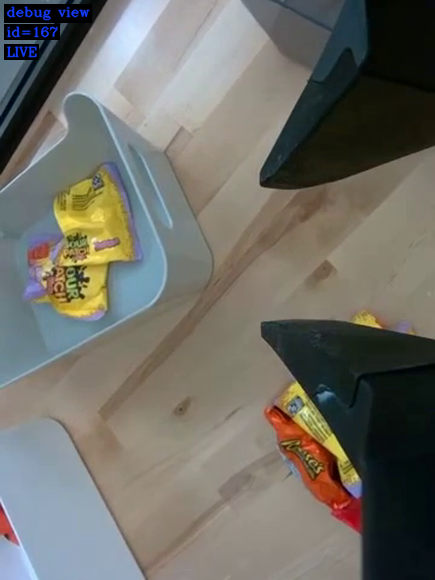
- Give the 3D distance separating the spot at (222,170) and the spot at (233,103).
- roughly 0.047 m
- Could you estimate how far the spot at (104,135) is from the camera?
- roughly 0.276 m
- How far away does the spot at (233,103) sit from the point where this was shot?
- roughly 0.274 m
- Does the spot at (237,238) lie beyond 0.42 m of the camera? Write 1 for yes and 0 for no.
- 0
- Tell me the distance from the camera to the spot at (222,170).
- roughly 0.279 m
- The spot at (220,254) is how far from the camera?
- roughly 0.283 m
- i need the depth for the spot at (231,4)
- roughly 0.271 m
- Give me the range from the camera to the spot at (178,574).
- roughly 0.310 m
